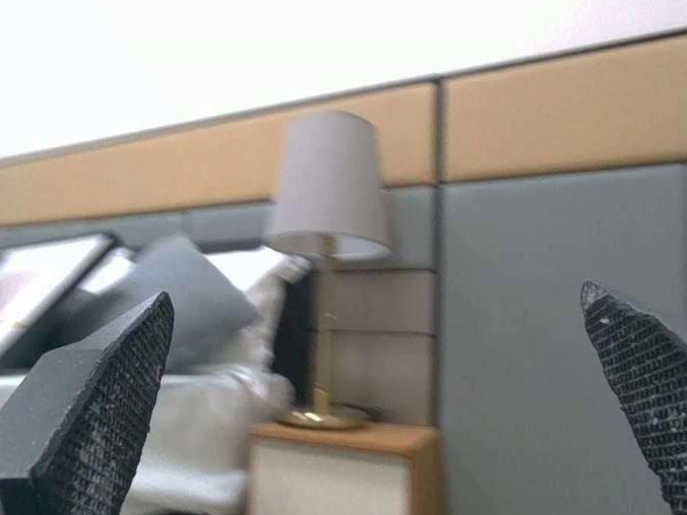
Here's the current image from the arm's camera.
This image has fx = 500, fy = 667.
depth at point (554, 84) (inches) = 45.0
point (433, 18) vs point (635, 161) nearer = point (635, 161)
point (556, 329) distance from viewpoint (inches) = 44.4
